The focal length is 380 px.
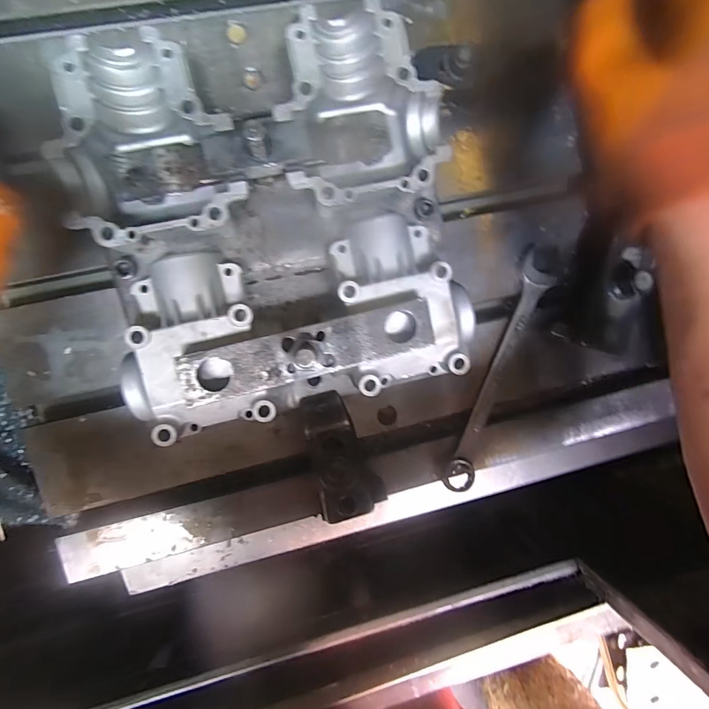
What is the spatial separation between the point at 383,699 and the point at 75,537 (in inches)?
15.94

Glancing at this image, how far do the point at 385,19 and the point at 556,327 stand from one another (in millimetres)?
311

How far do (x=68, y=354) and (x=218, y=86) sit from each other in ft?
0.919

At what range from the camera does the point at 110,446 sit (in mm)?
370

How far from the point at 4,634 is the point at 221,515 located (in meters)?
0.595

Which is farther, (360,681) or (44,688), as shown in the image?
(44,688)

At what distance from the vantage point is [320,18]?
0.293m

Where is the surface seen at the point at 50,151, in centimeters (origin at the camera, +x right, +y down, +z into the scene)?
(-22.5, -15.0, 28.3)

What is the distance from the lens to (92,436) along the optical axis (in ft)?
1.202

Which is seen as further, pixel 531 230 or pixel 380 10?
pixel 531 230

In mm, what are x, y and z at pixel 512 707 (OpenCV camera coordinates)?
(422, 946, 1026)

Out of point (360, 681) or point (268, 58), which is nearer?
point (268, 58)

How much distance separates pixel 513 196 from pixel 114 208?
0.399 metres

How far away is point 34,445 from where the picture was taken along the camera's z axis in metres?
0.366

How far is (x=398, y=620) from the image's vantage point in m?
0.519

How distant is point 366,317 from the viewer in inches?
11.76

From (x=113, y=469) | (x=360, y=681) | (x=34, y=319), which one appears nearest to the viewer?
(x=34, y=319)

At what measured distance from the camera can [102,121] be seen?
286 millimetres

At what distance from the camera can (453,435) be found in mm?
407

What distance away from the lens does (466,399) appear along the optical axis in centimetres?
40.6

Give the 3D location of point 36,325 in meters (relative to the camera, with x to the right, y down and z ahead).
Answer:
(-0.282, -0.026, 0.339)

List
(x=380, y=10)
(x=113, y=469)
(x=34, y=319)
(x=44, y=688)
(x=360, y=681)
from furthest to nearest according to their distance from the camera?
(x=44, y=688)
(x=360, y=681)
(x=113, y=469)
(x=34, y=319)
(x=380, y=10)

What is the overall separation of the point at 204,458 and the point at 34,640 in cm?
60.4
